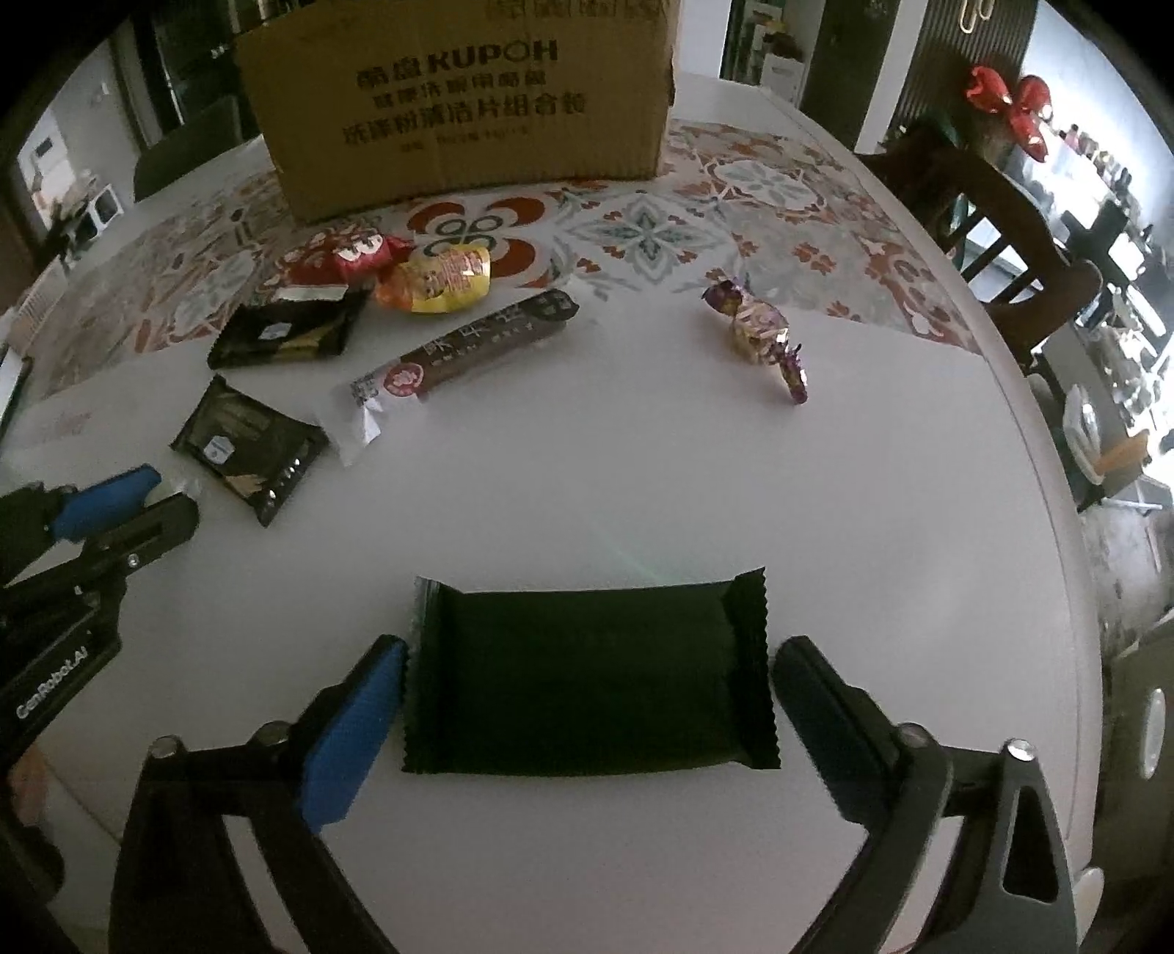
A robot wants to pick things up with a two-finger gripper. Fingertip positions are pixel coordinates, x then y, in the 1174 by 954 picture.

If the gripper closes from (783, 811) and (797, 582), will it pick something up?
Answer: No

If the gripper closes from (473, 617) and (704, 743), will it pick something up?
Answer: No

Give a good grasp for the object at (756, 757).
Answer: [[585, 556], [588, 813]]

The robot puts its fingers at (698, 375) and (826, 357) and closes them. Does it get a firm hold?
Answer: Yes

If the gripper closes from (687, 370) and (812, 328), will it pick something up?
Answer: Yes

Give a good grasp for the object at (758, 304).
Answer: [[712, 356], [795, 340]]

